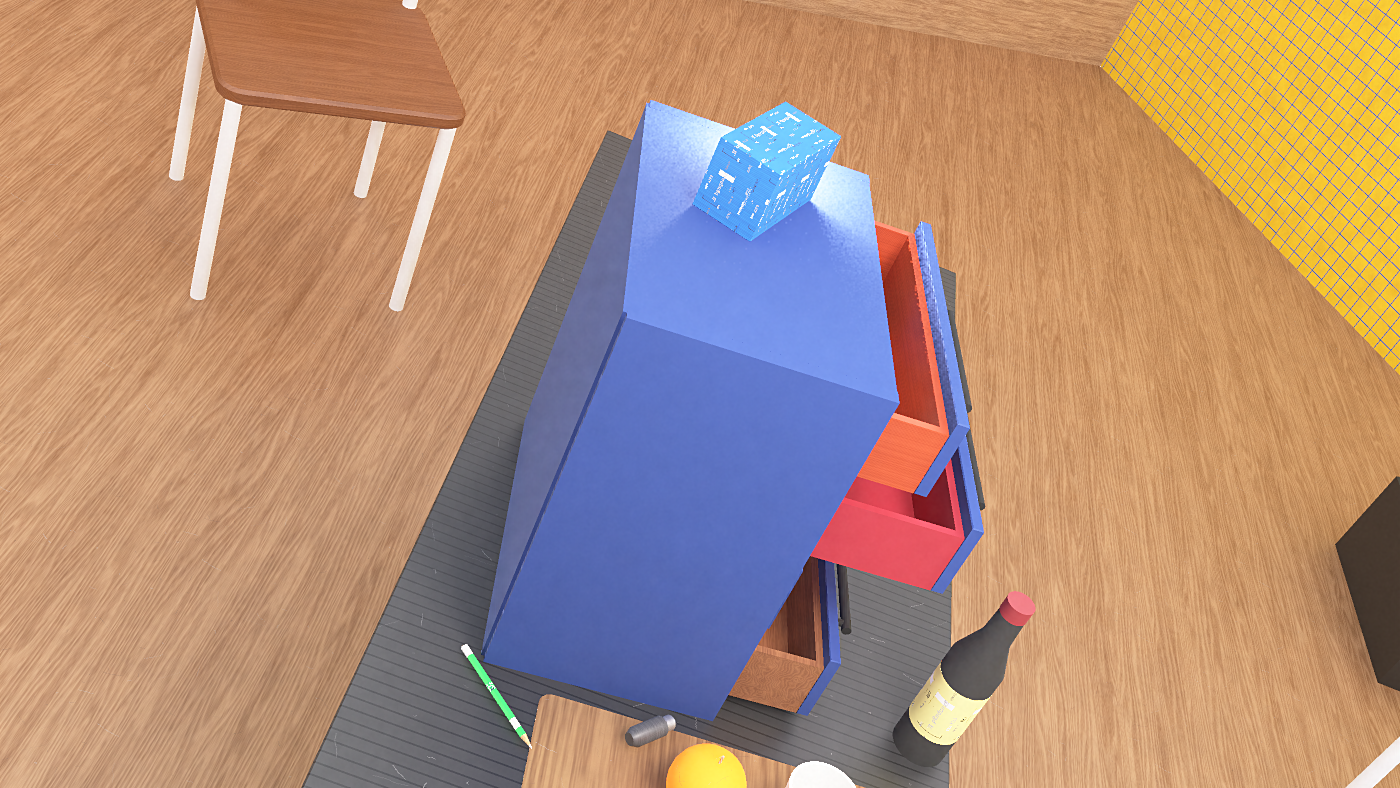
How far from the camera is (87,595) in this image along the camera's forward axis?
84.43 inches

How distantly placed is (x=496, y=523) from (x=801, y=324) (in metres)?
0.488

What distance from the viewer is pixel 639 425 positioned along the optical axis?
1238mm

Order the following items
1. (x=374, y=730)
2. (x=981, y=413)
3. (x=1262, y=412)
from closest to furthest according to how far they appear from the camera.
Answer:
(x=374, y=730) < (x=981, y=413) < (x=1262, y=412)

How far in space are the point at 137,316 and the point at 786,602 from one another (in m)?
1.542

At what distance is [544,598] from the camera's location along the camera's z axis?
53.99 inches

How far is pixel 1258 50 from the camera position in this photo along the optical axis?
4851mm

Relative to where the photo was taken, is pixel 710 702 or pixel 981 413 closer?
pixel 710 702

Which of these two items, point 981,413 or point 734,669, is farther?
point 981,413

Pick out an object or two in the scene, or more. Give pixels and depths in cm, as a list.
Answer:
- pencil (495, 694): 139.4 cm
- plug (649, 730): 141.0 cm

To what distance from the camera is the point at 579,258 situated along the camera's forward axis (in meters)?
2.018

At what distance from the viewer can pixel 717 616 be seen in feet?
4.530

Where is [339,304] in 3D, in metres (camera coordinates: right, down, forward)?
(-0.705, -0.175, 2.850)

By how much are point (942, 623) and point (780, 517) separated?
0.493m

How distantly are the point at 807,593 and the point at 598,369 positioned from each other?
0.460m

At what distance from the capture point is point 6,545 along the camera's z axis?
216.0cm

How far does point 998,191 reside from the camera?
4.328 meters

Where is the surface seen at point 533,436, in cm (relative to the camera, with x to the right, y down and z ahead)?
(-17.9, 4.6, 156.7)
